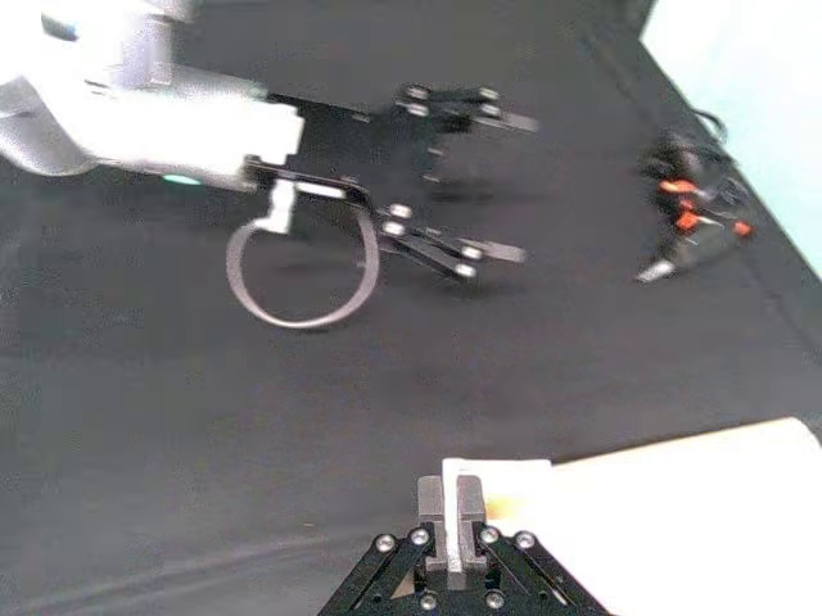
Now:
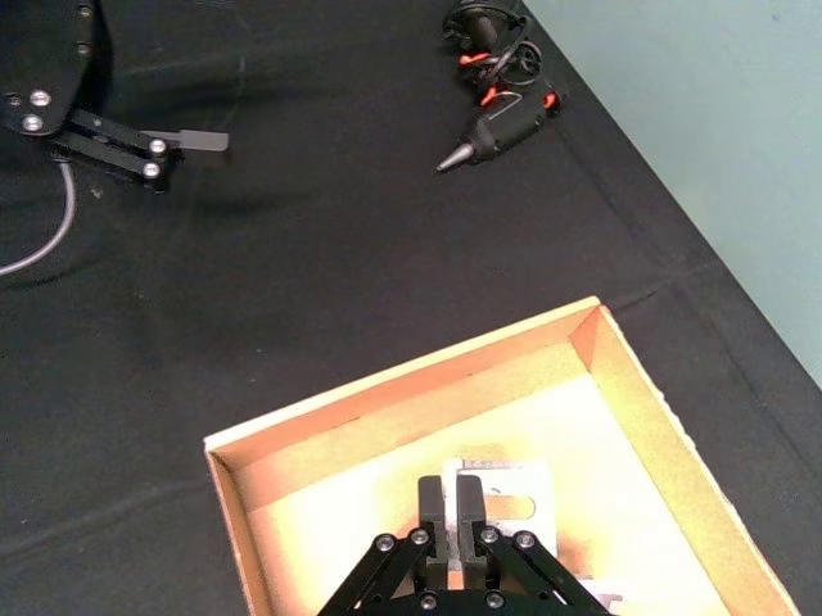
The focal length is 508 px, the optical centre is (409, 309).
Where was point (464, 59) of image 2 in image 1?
[664, 184]
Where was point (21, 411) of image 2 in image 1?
[304, 433]
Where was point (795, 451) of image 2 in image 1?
out of view
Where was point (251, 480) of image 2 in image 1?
hidden
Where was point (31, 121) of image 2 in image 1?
[395, 227]
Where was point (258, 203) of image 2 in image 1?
[484, 289]
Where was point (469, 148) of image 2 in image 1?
[669, 264]
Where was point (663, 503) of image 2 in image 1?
out of view
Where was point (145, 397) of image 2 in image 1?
[395, 439]
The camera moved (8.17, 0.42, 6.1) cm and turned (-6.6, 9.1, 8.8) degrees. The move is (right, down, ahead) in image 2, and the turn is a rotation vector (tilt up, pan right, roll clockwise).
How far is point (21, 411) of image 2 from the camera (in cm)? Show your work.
In image 1: (304, 433)
Lens distortion: small
Without the rotation = (304, 433) rotated by (6.6, -9.1, -8.8) degrees = (237, 398)
Disparity in x = 237 − 21 = 216 px
Pixels from centre = 237 − 409 = -172 px
Depth = (focal length × move right − pixels from centre × move ahead) ÷ disparity = (508 × 8.17 − (-172) × 6.1) ÷ 216 = (4150.36 − (-1049.2)) ÷ 216 = 5199.56 ÷ 216 = 24.1 cm
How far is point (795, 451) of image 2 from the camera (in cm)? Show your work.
In image 1: out of view, so can't triangulate
Estimated depth ≈ 28.4 cm
